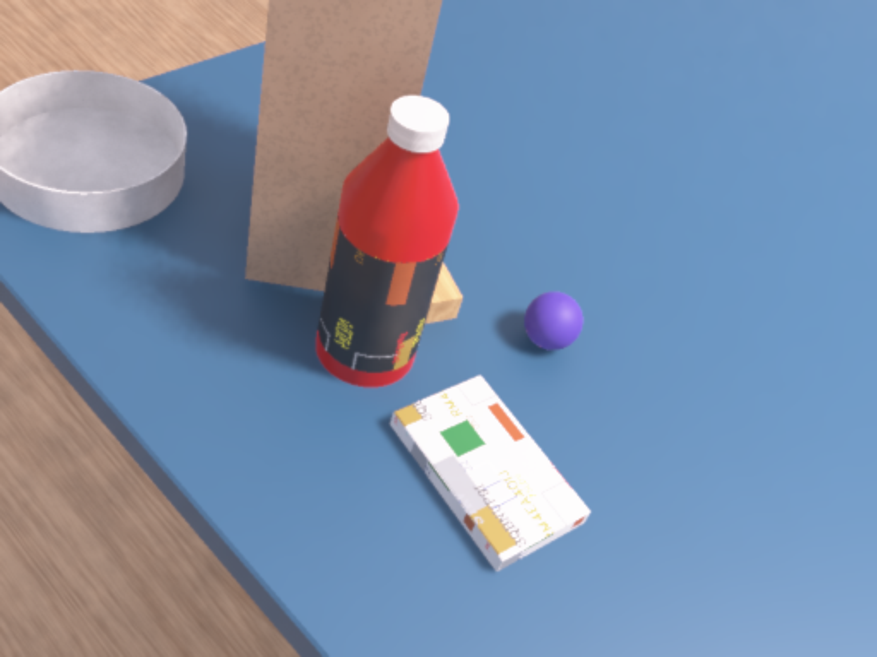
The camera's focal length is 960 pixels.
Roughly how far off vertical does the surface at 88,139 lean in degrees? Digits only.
90
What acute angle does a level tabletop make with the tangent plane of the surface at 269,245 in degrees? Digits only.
90
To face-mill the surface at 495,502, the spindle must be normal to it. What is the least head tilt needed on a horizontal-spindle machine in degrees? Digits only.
90
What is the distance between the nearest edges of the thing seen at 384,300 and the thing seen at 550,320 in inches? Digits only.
3.0
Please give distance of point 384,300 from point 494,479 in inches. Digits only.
4.9
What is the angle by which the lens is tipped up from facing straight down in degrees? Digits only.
43
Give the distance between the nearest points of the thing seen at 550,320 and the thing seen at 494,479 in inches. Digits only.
2.1
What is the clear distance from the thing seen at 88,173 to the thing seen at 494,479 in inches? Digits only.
9.0
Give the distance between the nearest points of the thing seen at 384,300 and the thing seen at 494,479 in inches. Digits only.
1.0
